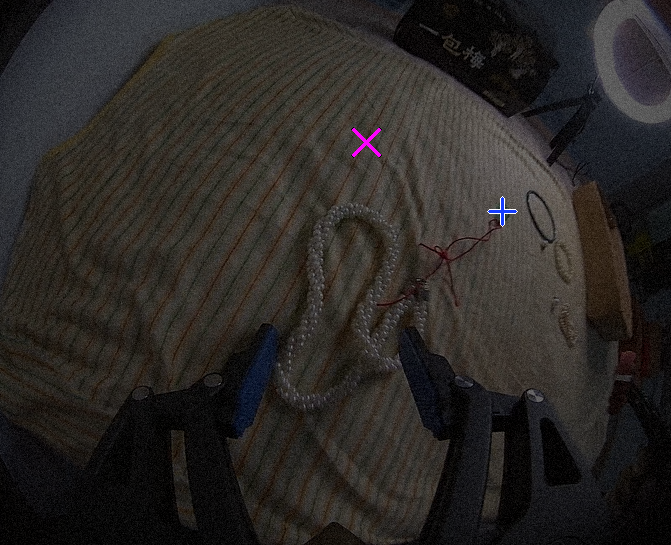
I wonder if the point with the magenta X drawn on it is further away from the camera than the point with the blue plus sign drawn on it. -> Nope
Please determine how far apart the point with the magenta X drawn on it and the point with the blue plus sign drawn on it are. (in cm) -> 15.0 cm
